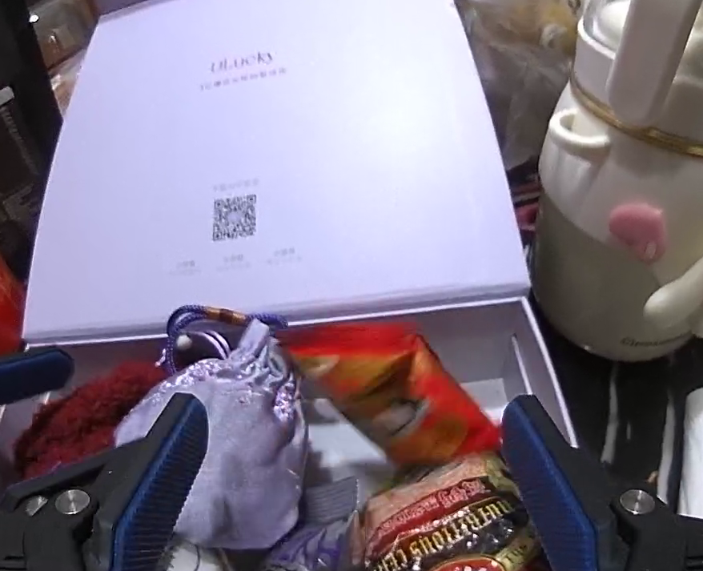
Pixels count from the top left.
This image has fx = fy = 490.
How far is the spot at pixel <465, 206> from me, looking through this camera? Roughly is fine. 186 millimeters, roughly.
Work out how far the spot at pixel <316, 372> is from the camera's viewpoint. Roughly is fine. Around 155 millimeters.
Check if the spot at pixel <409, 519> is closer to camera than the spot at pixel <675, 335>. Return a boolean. true
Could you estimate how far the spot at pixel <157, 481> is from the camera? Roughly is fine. Its depth is about 86 millimeters.
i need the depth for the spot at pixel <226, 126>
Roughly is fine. Close to 213 millimeters.
